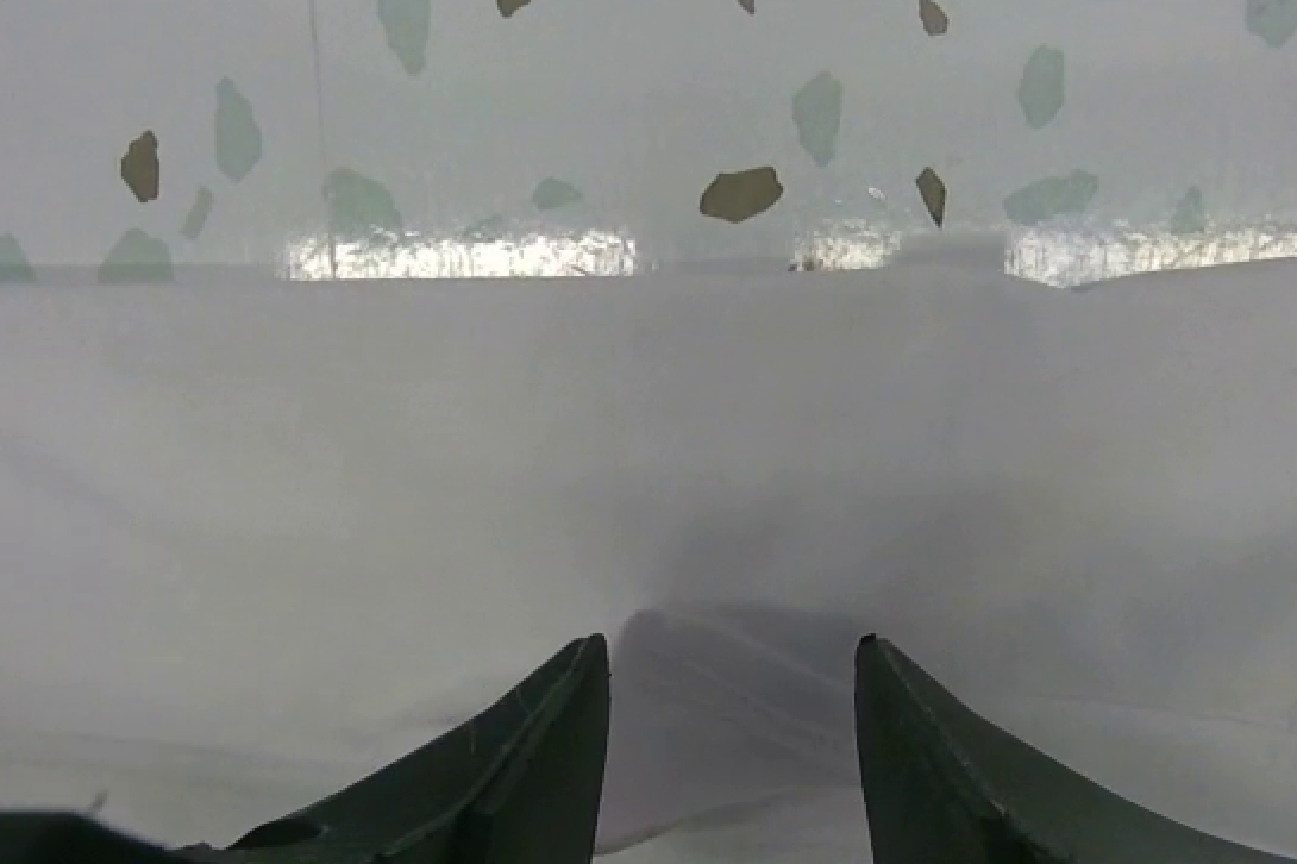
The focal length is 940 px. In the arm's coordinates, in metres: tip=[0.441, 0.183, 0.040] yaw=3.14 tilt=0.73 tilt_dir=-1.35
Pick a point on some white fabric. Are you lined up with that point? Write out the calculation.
White fabric: at (282, 524)
Spot straight below the gripper: (754, 626)
Gap right in the picture ≈ -0.096 m
Gap up in the picture ≈ 0.016 m
Picture right, in the arm's axes = (cos(yaw), sin(yaw)) = (cos(3.14), sin(3.14)) = (-1.000, 0.002)
Picture up, in the arm's axes = (-sin(yaw), cos(yaw)) = (-0.002, -1.000)
Move = gap right × picture right + gap up × picture up = -0.096 × (-1.000, 0.002) + 0.016 × (-0.002, -1.000) = (0.096, -0.016) m
New position = tip + move = (0.441, 0.183) + (0.096, -0.016) = (0.537, 0.167) m
Length of the move = √(0.096² + (-0.016)²) = 0.097 m
Lined up (within 0.02 m)? 0.097 ≥ 0.02, so no
